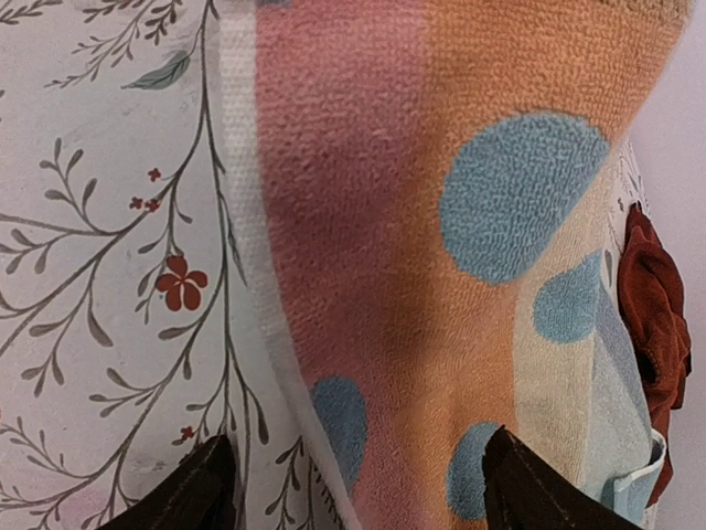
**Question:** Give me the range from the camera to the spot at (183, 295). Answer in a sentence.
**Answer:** Relative to the camera, the spot at (183, 295) sits at a depth of 98 millimetres.

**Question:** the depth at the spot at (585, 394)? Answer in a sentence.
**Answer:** The camera is separated from the spot at (585, 394) by 144 millimetres.

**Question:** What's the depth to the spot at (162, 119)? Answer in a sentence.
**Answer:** Seen from the camera, the spot at (162, 119) lies at a depth of 103 millimetres.

